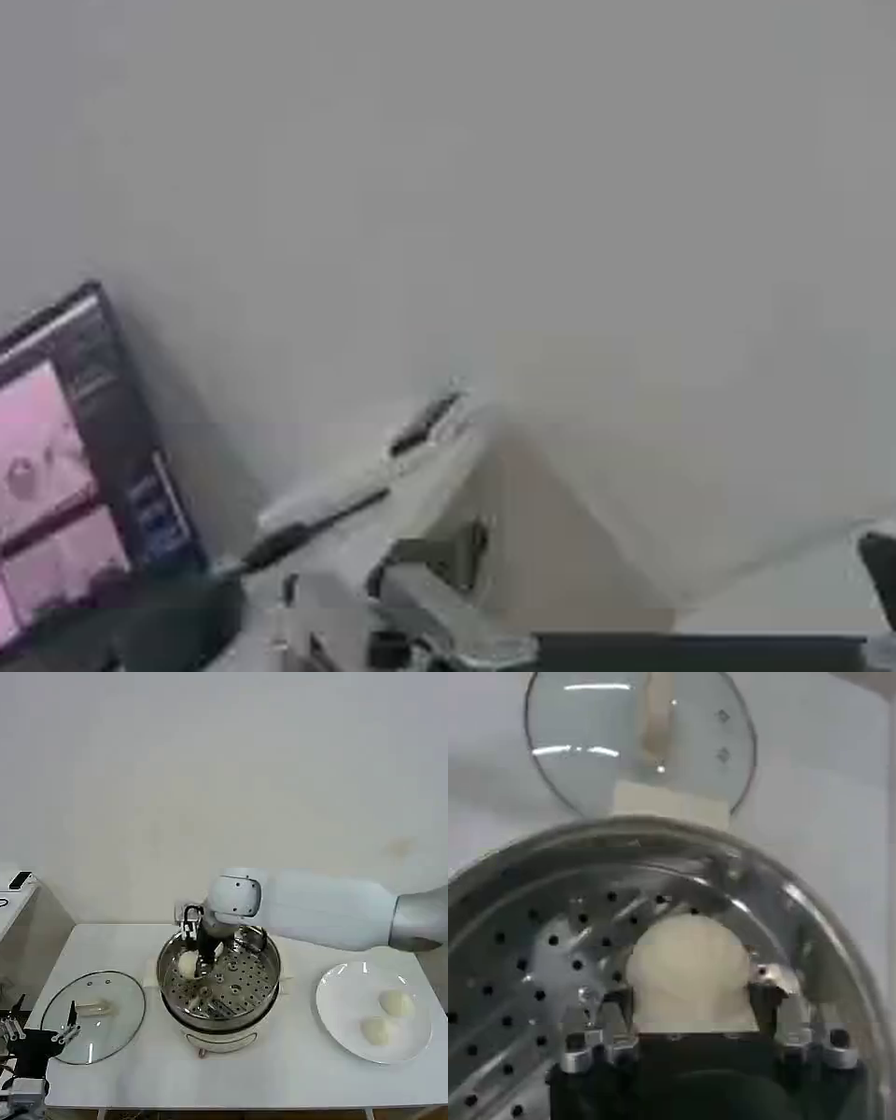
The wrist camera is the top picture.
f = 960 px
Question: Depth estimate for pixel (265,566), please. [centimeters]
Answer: It's 70.8 centimeters away.

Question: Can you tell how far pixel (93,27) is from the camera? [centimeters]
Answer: It's about 79.6 centimeters away.

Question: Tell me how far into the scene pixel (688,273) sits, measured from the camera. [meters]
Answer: 0.673 meters.

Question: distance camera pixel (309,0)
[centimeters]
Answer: Close to 72.0 centimeters.

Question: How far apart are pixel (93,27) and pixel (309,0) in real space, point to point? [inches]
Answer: Around 7.3 inches.

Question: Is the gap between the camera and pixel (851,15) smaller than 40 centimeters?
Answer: no

